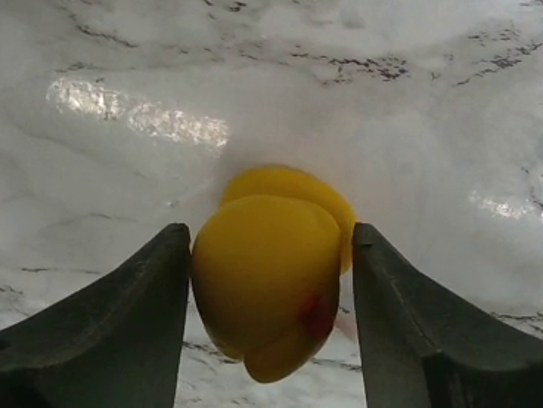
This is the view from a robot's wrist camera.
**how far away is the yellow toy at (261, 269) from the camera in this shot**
About 12.6 centimetres.

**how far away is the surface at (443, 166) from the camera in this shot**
About 16.3 centimetres.

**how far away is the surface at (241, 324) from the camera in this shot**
About 12.8 centimetres.

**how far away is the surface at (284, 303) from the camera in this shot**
About 12.5 centimetres.

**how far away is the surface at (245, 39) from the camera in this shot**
About 15.8 centimetres.

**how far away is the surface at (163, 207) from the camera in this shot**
About 17.8 centimetres.

